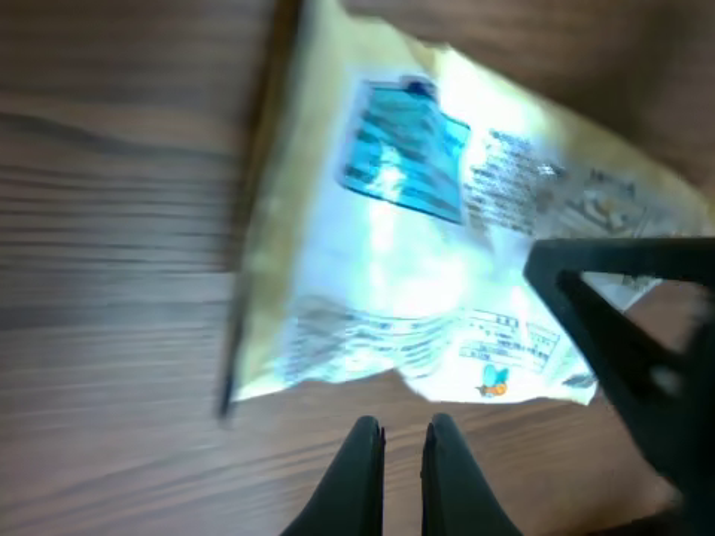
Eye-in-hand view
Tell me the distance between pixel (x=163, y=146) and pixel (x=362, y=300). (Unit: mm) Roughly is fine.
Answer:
88 mm.
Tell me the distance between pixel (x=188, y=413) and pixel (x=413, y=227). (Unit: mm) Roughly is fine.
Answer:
133 mm.
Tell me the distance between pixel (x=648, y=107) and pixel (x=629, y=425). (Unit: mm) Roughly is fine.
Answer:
128 mm.
